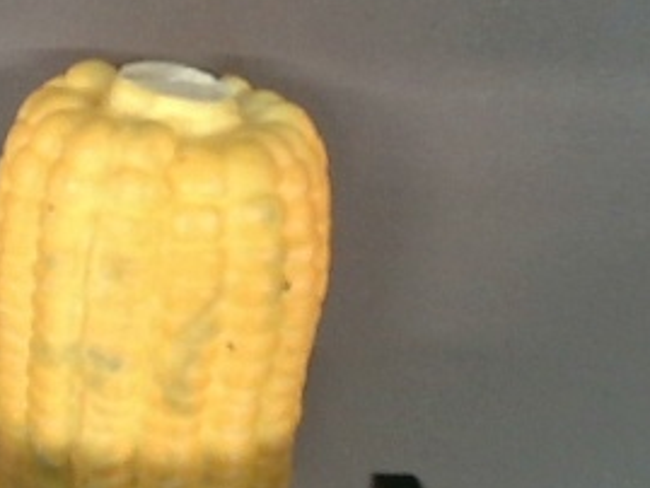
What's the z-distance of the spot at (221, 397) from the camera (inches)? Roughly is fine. 5 in.
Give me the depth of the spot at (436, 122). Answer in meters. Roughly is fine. 0.16 m.
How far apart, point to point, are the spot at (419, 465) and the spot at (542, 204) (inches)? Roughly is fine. 2 in.
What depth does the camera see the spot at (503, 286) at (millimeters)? 177 mm.
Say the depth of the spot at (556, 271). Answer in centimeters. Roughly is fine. 18 cm.
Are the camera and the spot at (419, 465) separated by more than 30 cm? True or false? False.
